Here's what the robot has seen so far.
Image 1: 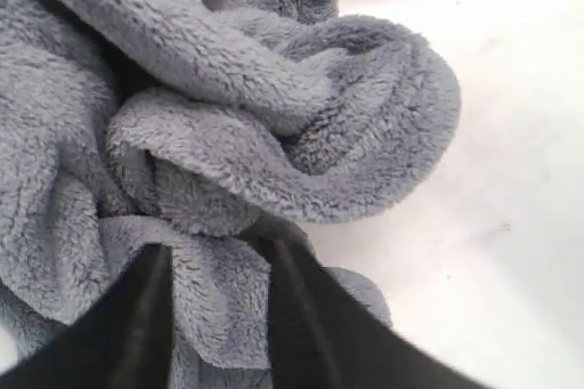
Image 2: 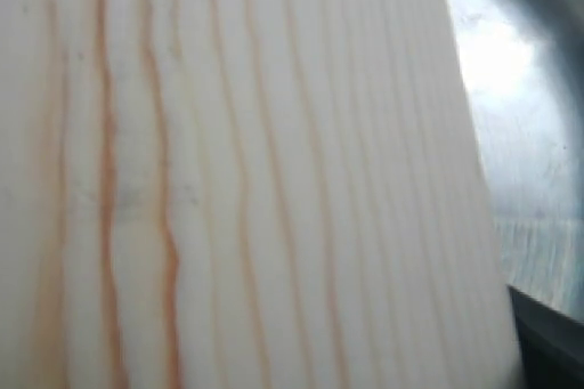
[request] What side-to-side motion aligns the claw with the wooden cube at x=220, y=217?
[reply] left by 0.1 cm
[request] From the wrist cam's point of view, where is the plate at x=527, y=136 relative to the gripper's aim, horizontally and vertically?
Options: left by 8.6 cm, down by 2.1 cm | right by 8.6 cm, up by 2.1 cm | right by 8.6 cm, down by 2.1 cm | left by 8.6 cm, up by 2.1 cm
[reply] right by 8.6 cm, up by 2.1 cm
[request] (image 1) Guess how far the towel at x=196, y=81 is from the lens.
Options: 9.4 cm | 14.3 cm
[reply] 14.3 cm
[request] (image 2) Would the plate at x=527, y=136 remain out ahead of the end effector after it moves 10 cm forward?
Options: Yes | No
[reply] No
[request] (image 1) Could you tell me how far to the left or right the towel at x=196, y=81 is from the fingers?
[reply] left by 0.7 cm
